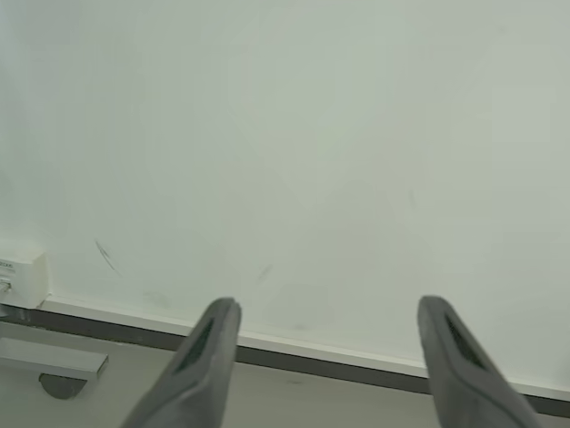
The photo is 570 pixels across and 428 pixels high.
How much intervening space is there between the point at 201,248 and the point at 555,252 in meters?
0.56

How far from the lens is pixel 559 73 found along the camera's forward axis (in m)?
0.57

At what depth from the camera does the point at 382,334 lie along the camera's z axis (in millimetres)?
750

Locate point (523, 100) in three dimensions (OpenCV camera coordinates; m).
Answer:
(0.321, -0.153, 0.592)

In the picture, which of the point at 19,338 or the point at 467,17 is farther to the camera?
the point at 19,338

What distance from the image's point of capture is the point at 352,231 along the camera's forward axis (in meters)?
0.69

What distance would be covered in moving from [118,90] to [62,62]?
8.1 cm

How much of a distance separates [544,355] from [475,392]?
2.686 feet

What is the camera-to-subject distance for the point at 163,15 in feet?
2.00

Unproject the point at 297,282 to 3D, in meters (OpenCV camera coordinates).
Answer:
(0.022, 0.115, 0.728)

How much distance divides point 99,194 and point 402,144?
0.46m

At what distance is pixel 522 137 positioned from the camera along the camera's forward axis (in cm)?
60.8

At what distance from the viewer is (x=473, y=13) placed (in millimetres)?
565

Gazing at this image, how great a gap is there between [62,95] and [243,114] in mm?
254

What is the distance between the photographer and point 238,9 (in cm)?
59.6

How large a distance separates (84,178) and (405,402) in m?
0.66

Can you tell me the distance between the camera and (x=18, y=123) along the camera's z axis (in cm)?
68.0

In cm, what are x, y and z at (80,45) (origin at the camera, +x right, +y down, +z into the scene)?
(-26.8, -22.1, 63.2)

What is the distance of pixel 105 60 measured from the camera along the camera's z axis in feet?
2.08

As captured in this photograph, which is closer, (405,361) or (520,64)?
(520,64)

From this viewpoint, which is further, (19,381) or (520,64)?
(19,381)
